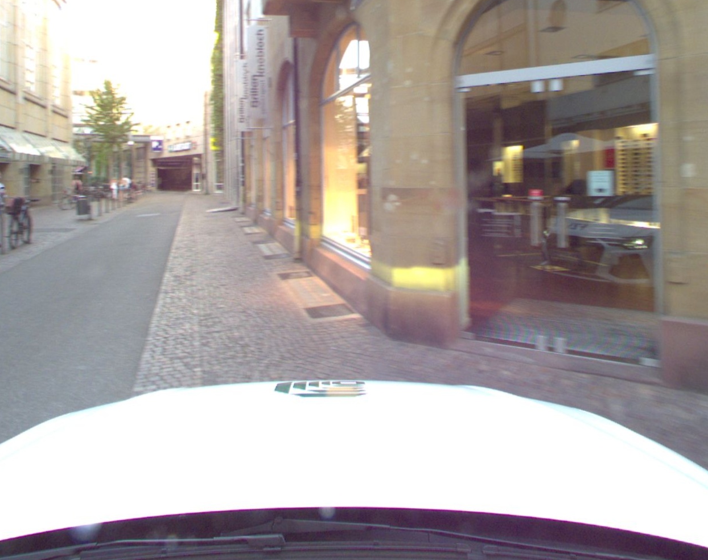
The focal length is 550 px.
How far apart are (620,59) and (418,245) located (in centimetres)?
213

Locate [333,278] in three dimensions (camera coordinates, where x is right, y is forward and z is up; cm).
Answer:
(-29, 720, 4)

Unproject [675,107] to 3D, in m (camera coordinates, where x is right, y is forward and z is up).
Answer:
(2.20, 3.83, 1.17)

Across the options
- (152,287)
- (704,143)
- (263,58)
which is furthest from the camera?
(263,58)

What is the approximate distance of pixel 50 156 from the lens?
25779mm

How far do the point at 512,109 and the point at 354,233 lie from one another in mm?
10643

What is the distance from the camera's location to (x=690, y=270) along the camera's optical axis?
401 cm

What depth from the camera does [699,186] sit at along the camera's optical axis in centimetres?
387

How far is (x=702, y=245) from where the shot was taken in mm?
3931

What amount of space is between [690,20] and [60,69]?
3724cm

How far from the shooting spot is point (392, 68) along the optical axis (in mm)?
4742

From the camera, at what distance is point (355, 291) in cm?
624

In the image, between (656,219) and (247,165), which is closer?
(656,219)

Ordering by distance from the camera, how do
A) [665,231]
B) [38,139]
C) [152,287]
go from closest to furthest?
[665,231] < [152,287] < [38,139]

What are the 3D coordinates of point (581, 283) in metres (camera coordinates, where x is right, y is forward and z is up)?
(2.86, 7.38, -0.01)

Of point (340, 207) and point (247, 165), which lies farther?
point (247, 165)

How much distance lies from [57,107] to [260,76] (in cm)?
2536

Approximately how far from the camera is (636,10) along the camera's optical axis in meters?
3.90

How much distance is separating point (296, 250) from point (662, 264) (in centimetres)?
603

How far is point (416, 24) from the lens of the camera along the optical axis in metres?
4.56

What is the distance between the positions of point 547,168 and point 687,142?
1591 cm

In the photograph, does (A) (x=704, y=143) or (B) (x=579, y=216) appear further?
(B) (x=579, y=216)

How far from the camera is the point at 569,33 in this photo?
21.0 ft
